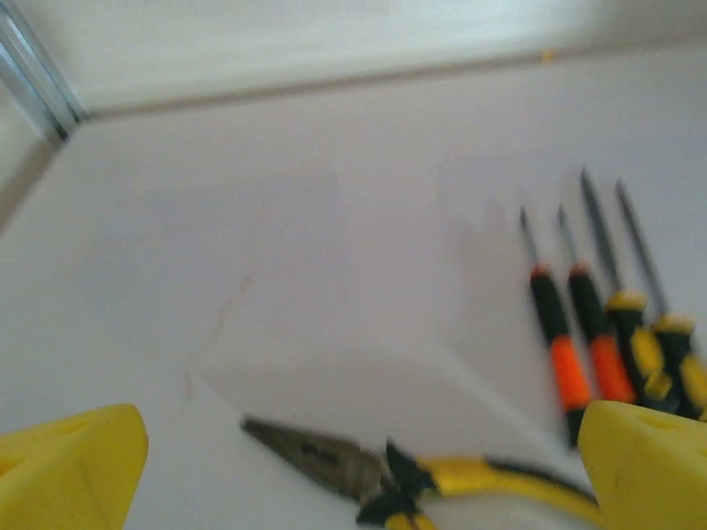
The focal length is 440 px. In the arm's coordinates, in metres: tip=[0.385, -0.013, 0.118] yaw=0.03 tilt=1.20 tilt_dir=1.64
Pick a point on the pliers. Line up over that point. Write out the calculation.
Pliers: at (387, 483)
Going straight down, the gripper lands at: (388, 529)
Error right in the image ≈ 0.000 m
Error up in the image ≈ 0.016 m
Image right, in the arm's axes = (cos(yaw), sin(yaw)) = (cos(0.03), sin(0.03)) = (1.000, 0.030)
Image up, in the arm's axes = (-sin(yaw), cos(yaw)) = (-0.030, 1.000)
Move = error right * image right + error up * image up = 0.000 * (1.000, 0.030) + 0.016 * (-0.030, 1.000) = (0.000, 0.016) m
Goal = tip + move = (0.385, -0.013) + (0.000, 0.016) = (0.385, 0.003) m
Length of the move = sqrt(0.000^2 + 0.016^2) = 0.016 m
Lined up already (within 0.02 m)? 0.016 < 0.02, so yes
